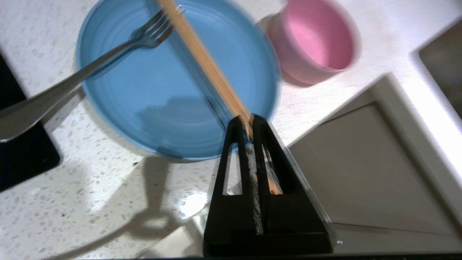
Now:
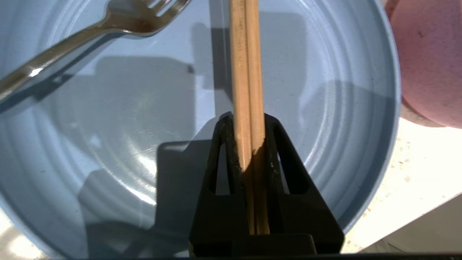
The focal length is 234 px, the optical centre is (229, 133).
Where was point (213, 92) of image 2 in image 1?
[193, 81]
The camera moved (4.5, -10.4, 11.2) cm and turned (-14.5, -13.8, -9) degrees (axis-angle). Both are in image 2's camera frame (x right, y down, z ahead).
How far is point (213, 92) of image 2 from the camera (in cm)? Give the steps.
Same point in image 1: (193, 81)
Lens distortion: small
With the camera's turn undone = (193, 81) rotated by (14.5, 13.8, 9) degrees = (263, 13)
Parallax in y = 13 - 92 = -79 px
Pixels from centre = 13 - 133 = -120 px
Depth = (focal length * move down - pixels from centre * move ahead) / parallax = (234 * (-10.4) - (-120) * 11.2) / (-79) = (-2433.6 - (-1344)) / (-79) = -1089.6 / (-79) = 13.8 cm
